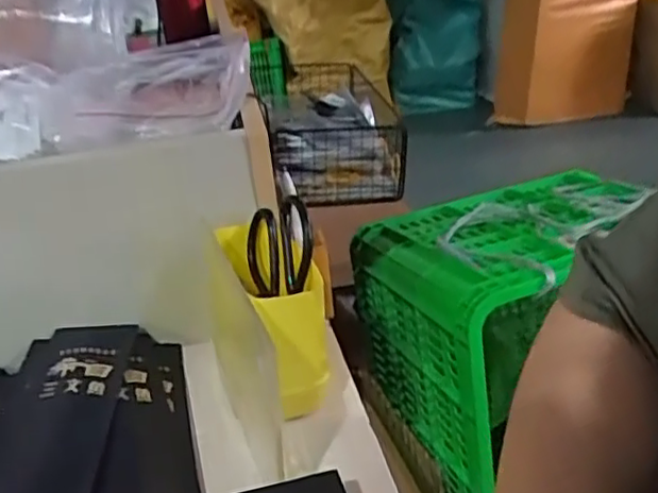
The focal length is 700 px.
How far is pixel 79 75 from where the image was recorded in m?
0.648

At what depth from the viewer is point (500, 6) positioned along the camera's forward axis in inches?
89.07

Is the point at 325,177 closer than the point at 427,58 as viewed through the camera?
Yes

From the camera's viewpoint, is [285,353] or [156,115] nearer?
[285,353]

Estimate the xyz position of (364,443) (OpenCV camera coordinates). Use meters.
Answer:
(0.027, 0.152, 0.541)

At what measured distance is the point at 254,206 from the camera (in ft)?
2.022

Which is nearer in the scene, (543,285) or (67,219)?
(67,219)

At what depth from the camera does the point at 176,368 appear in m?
0.641

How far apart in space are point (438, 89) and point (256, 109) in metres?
2.029

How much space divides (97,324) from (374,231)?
0.416 meters

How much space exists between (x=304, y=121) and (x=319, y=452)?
1.502ft

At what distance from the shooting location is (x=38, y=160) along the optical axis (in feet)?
1.936

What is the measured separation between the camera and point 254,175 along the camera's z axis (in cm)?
59.0

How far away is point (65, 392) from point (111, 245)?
0.124m

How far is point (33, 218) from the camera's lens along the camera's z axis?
0.578 m

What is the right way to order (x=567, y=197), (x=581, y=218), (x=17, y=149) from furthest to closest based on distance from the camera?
1. (x=567, y=197)
2. (x=581, y=218)
3. (x=17, y=149)

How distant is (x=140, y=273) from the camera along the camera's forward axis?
0.618 metres

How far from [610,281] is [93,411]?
401 millimetres

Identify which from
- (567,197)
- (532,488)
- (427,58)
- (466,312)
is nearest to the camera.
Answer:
(532,488)

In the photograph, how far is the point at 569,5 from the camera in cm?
233.3

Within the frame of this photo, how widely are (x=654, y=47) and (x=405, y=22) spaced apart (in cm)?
83.6

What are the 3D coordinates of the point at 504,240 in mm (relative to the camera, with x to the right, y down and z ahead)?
(209, -7, 837)

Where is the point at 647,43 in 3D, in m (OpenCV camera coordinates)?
(1.064, -0.679, 2.342)
